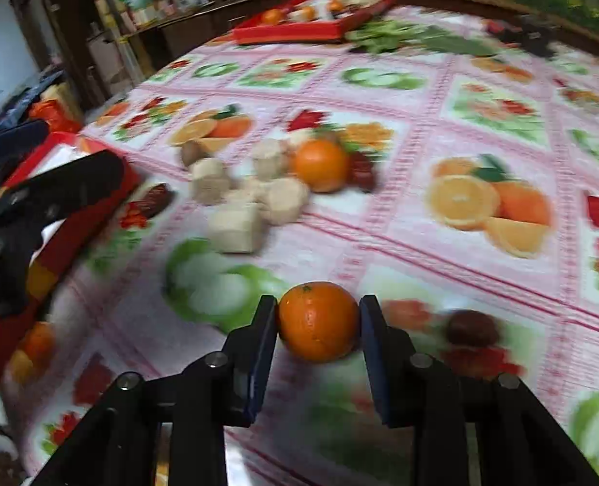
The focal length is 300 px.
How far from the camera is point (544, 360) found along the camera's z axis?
98mm

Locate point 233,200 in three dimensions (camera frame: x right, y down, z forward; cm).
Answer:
(-4.0, -2.5, 17.7)

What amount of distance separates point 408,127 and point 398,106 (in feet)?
0.11

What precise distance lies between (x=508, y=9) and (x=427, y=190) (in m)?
1.18

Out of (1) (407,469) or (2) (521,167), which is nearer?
(1) (407,469)

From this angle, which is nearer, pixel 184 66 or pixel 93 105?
pixel 184 66

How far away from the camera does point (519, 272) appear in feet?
0.42

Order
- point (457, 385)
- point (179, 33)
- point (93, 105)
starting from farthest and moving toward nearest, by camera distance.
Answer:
point (93, 105) > point (179, 33) > point (457, 385)

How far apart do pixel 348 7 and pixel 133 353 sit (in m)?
0.58

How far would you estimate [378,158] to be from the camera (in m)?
0.19

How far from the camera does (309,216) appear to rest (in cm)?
17.5

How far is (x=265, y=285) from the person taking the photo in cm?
15.4

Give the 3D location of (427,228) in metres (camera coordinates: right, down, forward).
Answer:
(0.071, -0.008, 0.155)

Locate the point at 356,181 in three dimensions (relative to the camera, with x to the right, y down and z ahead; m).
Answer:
(0.034, -0.036, 0.171)

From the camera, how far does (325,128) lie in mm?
224

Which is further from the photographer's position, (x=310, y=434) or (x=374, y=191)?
(x=374, y=191)

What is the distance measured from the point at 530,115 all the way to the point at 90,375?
40.1 cm

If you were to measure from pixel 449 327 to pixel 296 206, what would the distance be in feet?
0.34

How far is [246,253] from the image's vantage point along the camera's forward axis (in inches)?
6.64

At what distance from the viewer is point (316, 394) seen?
11.7 cm

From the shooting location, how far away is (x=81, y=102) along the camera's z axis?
2720 mm

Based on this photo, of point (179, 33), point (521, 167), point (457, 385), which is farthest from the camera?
point (179, 33)

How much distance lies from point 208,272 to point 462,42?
1.412 ft
